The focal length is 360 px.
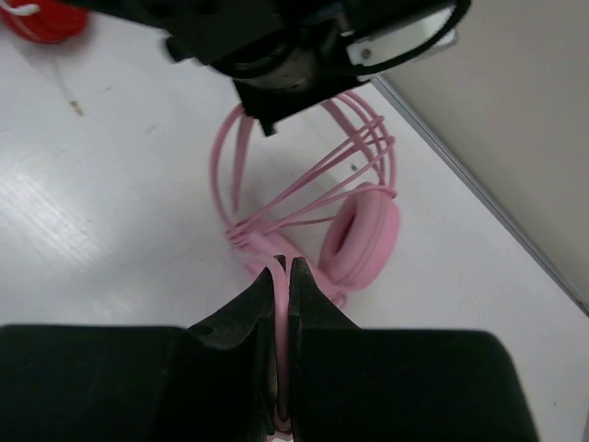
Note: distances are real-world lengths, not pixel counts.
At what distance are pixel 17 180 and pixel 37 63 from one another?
13.2cm

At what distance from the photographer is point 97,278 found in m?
0.344

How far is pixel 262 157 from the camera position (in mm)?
454

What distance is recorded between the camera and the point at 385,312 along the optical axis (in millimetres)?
460

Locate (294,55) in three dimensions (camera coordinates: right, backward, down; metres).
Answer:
(-0.004, -0.152, -0.069)

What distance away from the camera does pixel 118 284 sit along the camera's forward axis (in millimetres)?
350

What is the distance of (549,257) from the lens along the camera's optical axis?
2.072 feet

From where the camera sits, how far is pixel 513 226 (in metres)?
0.615

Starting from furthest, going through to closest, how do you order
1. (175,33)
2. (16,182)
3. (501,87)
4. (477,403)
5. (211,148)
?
1. (501,87)
2. (211,148)
3. (16,182)
4. (175,33)
5. (477,403)

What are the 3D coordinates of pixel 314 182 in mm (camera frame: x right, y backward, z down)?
(15, -473, -46)

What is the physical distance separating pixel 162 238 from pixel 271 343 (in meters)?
0.369

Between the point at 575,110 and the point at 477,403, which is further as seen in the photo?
the point at 575,110

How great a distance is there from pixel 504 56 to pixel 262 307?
20.96 inches

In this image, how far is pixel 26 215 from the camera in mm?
336

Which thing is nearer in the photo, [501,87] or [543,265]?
[501,87]

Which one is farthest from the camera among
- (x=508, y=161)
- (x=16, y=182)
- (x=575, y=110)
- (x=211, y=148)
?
(x=508, y=161)

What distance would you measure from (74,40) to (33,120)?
110mm

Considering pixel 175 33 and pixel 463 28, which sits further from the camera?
pixel 463 28

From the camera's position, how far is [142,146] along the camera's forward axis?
398 mm

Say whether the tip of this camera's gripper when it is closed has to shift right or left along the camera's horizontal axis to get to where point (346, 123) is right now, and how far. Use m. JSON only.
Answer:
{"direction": "right", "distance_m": 0.047}

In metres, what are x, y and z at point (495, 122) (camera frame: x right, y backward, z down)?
(0.292, -0.542, -0.146)

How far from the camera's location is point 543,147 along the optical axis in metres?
0.521

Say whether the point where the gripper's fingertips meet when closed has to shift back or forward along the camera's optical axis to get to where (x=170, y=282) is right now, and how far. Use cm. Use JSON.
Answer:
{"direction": "forward", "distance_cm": 22.0}

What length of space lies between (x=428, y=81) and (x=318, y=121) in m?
0.204

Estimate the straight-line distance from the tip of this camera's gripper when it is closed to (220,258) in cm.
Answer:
26.3

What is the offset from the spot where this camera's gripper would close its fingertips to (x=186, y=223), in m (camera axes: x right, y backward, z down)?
(-0.121, -0.244, -0.014)

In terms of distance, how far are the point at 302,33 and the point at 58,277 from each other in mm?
321
